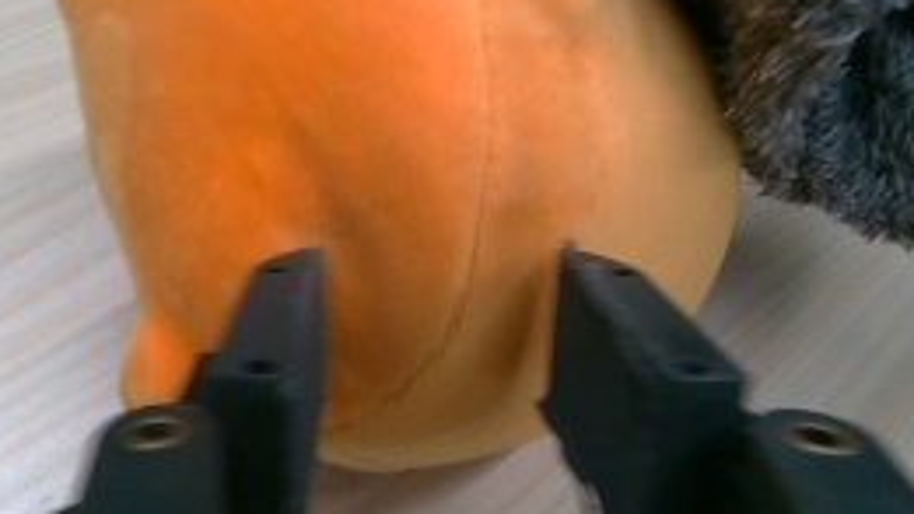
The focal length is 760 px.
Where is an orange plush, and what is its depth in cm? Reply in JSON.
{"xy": [393, 75], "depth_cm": 11.1}
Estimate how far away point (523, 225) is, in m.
0.103
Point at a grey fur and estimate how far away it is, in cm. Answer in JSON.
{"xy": [898, 96], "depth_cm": 14.2}
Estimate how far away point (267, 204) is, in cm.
10.2
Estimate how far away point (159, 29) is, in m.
0.123
